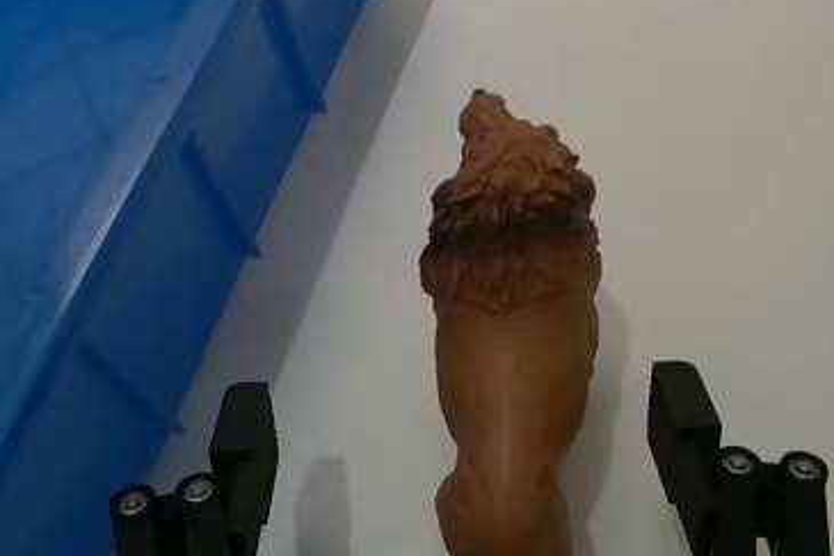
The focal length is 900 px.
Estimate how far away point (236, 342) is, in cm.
22.0
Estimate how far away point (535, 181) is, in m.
0.15
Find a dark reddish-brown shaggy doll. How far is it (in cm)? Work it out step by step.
Location: (508, 312)
Endpoints: (436, 338), (600, 331)
Size in pixels = √((600 − 436)² + (338 − 331)²) = 164 px
Real size ≈ 3.1 cm
Depth = focal length × real size ÷ size in pixels = 900 × 3.1 ÷ 164 = 17.0 cm
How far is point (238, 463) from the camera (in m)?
0.15
